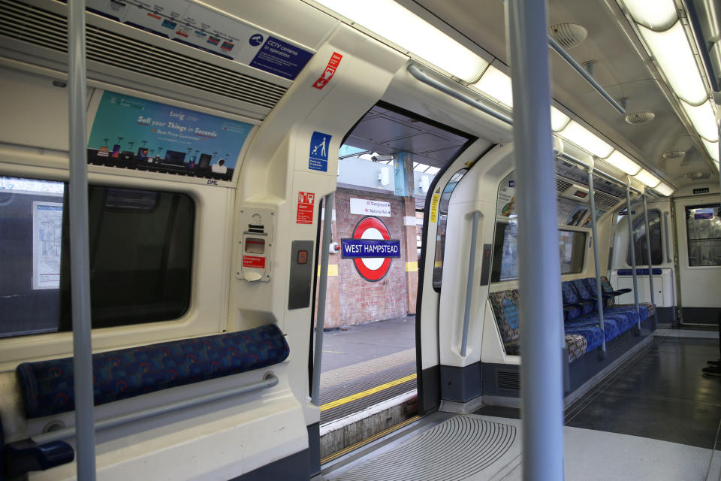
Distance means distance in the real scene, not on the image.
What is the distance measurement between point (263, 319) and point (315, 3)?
1780 millimetres

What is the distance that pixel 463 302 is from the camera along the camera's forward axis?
4.62m

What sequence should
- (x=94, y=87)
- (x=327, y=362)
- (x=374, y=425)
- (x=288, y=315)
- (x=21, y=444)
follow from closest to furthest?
(x=21, y=444) → (x=94, y=87) → (x=288, y=315) → (x=374, y=425) → (x=327, y=362)

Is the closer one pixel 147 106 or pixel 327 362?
pixel 147 106

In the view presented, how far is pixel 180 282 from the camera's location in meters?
2.69

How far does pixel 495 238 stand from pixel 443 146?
3962 millimetres

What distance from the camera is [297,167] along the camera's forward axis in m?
2.81

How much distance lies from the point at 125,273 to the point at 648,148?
670 cm

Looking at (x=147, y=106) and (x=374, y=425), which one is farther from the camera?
(x=374, y=425)

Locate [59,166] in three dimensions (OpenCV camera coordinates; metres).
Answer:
(-1.40, -0.34, 2.12)

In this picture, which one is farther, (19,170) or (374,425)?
(374,425)

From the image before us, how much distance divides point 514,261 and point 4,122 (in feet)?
16.3

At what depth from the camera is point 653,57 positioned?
3.18 meters

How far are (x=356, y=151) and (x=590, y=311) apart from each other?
721 centimetres

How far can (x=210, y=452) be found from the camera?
7.68 ft

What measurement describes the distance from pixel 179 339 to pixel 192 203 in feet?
2.62

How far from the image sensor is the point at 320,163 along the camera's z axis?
2943 millimetres

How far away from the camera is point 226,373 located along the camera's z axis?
8.11ft

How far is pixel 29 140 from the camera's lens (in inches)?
79.0

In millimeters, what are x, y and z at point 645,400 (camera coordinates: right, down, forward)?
(2960, 1665, 4711)

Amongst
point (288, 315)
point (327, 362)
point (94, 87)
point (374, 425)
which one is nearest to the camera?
point (94, 87)

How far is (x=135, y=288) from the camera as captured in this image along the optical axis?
2512 mm

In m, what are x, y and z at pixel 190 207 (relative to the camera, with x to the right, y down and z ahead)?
(-1.01, -0.19, 2.70)
